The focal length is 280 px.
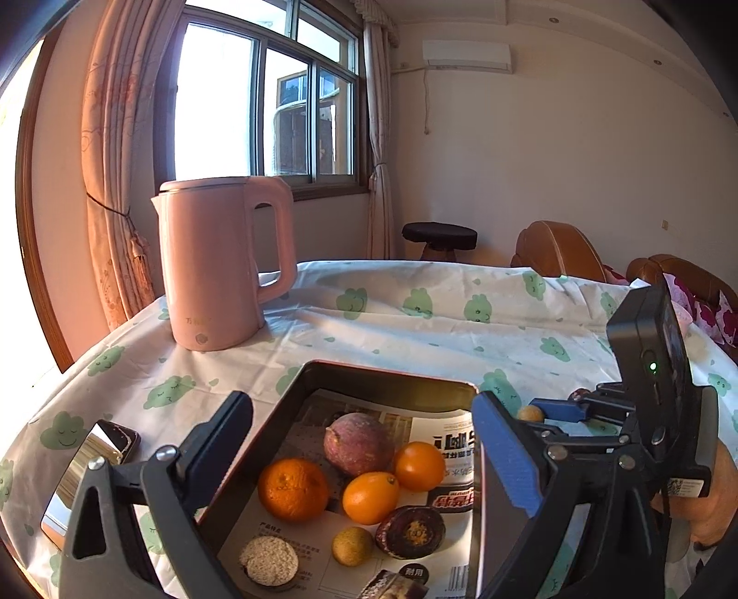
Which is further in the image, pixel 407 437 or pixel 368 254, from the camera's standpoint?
pixel 368 254

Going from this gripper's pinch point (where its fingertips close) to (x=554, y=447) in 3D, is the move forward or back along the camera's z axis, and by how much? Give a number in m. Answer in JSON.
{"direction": "back", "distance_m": 0.065}

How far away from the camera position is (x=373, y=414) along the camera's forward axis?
0.243m

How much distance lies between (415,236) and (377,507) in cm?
205.1

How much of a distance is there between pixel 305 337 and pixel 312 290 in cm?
8.8

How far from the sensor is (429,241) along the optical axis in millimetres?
1986

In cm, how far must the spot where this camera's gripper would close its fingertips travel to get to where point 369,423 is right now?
6.3

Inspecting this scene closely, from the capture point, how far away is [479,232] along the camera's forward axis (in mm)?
2292

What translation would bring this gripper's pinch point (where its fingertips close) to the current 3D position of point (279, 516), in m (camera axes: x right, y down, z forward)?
(-0.049, 0.087, 0.003)

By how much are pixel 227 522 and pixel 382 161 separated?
7.957 feet

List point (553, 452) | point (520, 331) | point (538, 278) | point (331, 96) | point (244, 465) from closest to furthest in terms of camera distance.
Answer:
point (553, 452) → point (244, 465) → point (520, 331) → point (538, 278) → point (331, 96)

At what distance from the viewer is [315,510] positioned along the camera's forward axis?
141mm

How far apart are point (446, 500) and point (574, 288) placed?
44.1cm

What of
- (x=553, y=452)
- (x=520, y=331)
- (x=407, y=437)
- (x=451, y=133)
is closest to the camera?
(x=553, y=452)

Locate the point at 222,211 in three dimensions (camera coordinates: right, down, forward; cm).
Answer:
(-15.9, -11.9, 27.9)

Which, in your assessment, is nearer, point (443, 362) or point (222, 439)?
point (222, 439)

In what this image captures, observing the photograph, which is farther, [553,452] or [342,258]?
[342,258]

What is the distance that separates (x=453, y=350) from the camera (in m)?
0.318

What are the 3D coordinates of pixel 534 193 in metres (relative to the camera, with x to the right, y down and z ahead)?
(1.486, -1.045, 1.924)

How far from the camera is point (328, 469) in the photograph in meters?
0.190

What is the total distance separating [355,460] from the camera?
0.163 metres

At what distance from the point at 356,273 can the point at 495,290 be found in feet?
0.720

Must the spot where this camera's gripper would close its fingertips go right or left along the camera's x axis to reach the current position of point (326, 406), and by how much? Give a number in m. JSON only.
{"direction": "left", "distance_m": 0.032}

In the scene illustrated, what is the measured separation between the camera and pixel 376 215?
7.447ft

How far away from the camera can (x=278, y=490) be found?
14.0cm

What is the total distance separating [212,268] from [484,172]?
2.450 metres

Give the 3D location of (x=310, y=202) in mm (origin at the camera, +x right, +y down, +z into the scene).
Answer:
(-306, -685, 1595)
